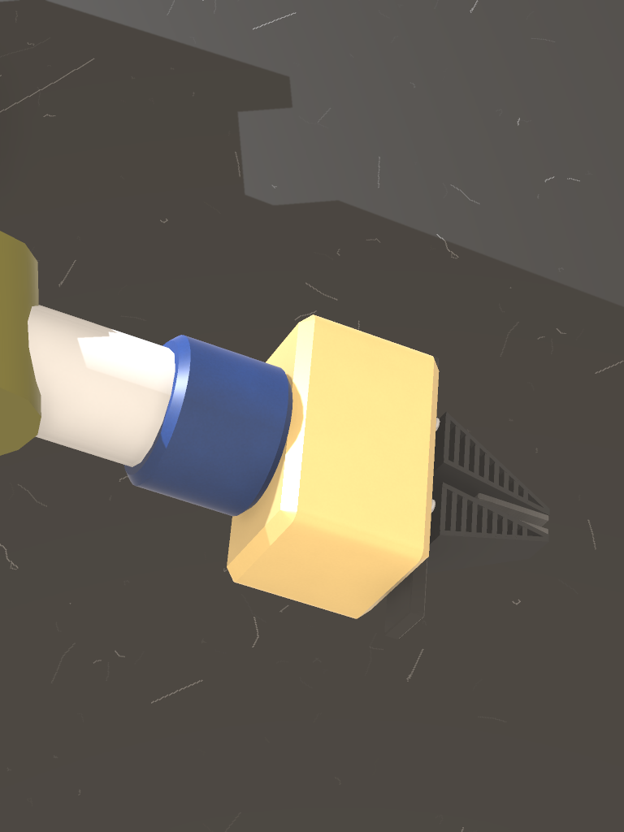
| pixel 513,169 depth (from camera) (metres) | 1.126 |
| measured depth of pixel 138,491 (metres) | 1.044 |
| pixel 41,397 depth (metres) | 0.741 |
| Euclidean distance pixel 41,397 to pixel 513,169 (metres) | 0.445 |
| true distance pixel 39,695 to pixel 138,491 (metres) | 0.108 |
| camera depth of pixel 360,297 (metres) | 1.092 |
| line length pixel 360,297 to pixel 29,671 (metres) | 0.243 |
